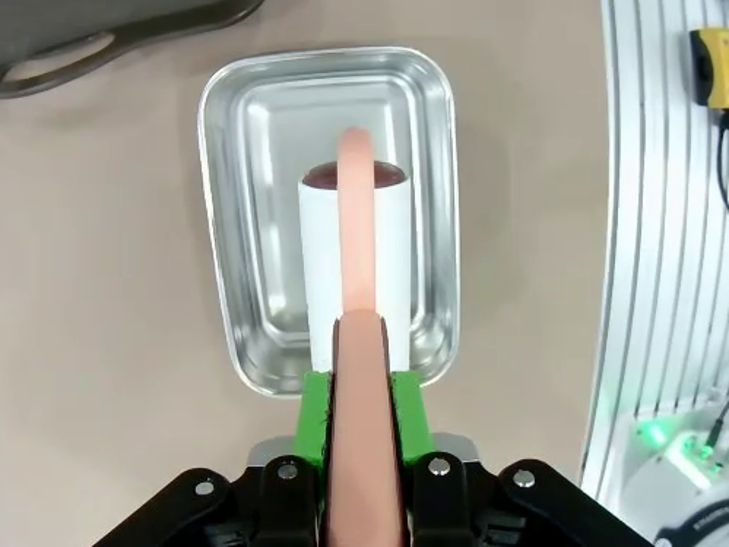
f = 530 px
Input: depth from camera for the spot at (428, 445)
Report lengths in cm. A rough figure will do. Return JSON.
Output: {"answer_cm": 11}
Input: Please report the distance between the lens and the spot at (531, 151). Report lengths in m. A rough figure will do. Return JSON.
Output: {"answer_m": 0.32}
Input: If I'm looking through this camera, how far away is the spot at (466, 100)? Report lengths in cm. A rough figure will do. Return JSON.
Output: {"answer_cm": 30}
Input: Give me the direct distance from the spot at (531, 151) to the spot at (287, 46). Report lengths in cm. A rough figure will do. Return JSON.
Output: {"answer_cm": 16}
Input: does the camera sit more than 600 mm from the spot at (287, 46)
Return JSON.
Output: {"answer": false}
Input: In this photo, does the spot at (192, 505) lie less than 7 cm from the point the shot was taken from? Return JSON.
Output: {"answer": false}
